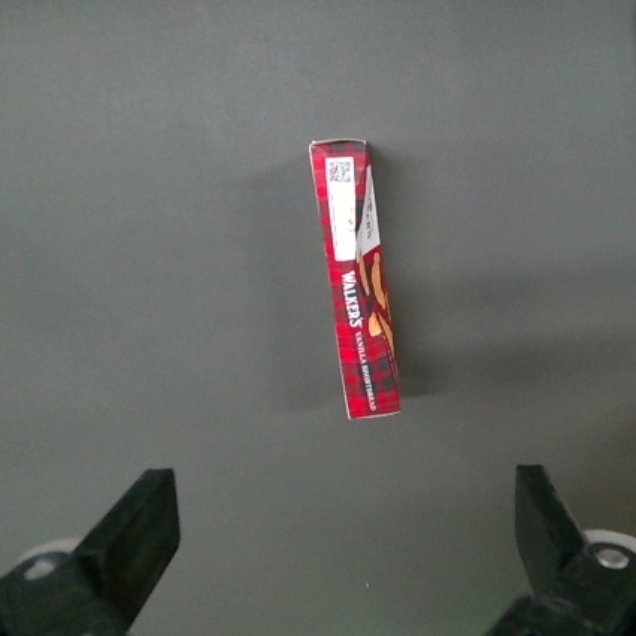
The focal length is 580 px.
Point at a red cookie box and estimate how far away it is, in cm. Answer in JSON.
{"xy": [360, 278], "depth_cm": 42.7}
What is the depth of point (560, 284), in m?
0.529
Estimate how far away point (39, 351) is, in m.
0.541
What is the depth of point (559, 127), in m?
0.500
